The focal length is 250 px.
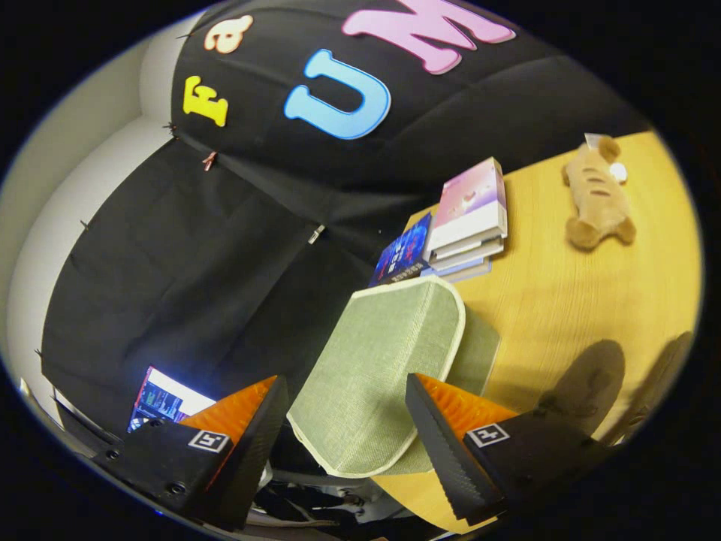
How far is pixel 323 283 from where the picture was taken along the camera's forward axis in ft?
3.570

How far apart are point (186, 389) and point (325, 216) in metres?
1.071

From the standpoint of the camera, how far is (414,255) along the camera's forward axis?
1.781 feet

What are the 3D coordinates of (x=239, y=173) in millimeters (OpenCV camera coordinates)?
(-606, -571, 1055)

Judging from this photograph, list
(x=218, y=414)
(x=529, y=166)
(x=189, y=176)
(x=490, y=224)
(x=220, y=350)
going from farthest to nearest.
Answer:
(x=189, y=176) > (x=220, y=350) > (x=529, y=166) > (x=490, y=224) > (x=218, y=414)

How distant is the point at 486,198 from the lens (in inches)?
15.44

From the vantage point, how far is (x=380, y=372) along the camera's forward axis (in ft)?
0.778

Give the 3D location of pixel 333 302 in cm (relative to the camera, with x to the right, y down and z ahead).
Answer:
(-11.8, 16.2, 107.9)

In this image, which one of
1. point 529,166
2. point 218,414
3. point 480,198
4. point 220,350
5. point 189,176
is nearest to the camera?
point 218,414

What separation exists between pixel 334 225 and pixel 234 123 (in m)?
0.734

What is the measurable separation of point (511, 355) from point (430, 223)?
0.391 m

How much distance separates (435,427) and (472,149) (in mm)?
702

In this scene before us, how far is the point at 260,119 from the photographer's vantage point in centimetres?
72.7

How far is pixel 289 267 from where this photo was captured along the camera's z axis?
3.486 ft

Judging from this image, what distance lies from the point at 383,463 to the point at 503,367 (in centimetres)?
22.0

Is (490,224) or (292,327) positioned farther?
(292,327)

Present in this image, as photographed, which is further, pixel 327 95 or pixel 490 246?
pixel 327 95

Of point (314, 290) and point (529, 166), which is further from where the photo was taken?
point (314, 290)

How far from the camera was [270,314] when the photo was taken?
988 mm

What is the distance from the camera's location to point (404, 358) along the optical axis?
0.223 m

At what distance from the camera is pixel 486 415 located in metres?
0.083

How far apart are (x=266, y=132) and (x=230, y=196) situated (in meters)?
0.430

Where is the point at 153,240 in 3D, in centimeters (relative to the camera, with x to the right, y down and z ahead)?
(-97.5, -17.7, 85.8)
